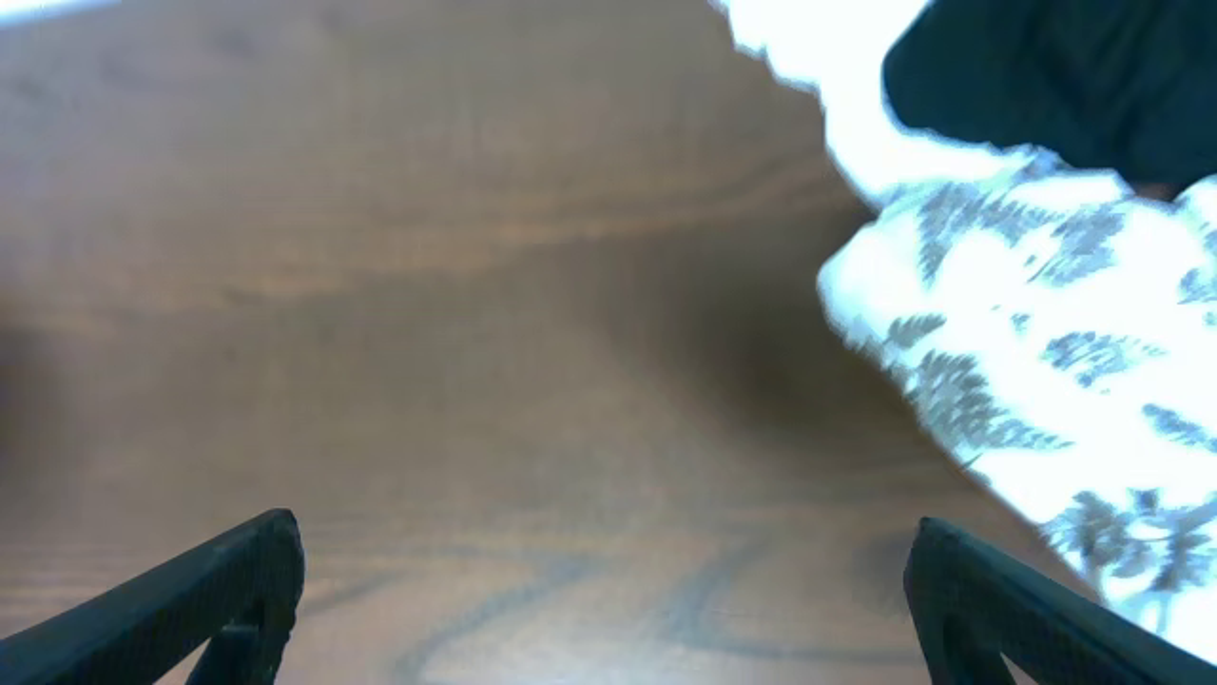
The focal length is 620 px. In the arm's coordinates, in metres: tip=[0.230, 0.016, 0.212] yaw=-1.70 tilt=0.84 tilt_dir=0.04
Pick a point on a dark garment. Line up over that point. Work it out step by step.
Dark garment: at (1079, 77)
Spot straight below the gripper: (691, 589)
Error right in the picture ~ 0.206 m
Error up in the picture ~ 0.234 m
Picture right, in the arm's axes = (cos(yaw), sin(yaw)) = (cos(-1.70), sin(-1.70)) = (-0.129, -0.992)
Picture up, in the arm's axes = (-sin(yaw), cos(yaw)) = (0.992, -0.129)
Move = error right * picture right + error up * picture up = 0.206 * (-0.129, -0.992) + 0.234 * (0.992, -0.129) = (0.206, -0.235) m
New position = tip + move = (0.230, 0.016) + (0.206, -0.235) = (0.436, -0.219) m
Distance to move = sqrt(0.206**2 + (-0.235)**2) = 0.313 m
Already lined up (within 0.02 m)? 0.313 >= 0.02, so no
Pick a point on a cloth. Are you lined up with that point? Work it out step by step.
Cloth: at (1020, 288)
Spot straight below the gripper: (691, 589)
Error right in the picture ~ 0.159 m
Error up in the picture ~ 0.128 m
Picture right, in the arm's axes = (cos(yaw), sin(yaw)) = (cos(-1.70), sin(-1.70)) = (-0.129, -0.992)
Picture up, in the arm's axes = (-sin(yaw), cos(yaw)) = (0.992, -0.129)
Move = error right * picture right + error up * picture up = 0.159 * (-0.129, -0.992) + 0.128 * (0.992, -0.129) = (0.106, -0.174) m
New position = tip + move = (0.230, 0.016) + (0.106, -0.174) = (0.336, -0.158) m
Distance to move = sqrt(0.106**2 + (-0.174)**2) = 0.204 m
Lined up (within 0.02 m)? 0.204 >= 0.02, so no
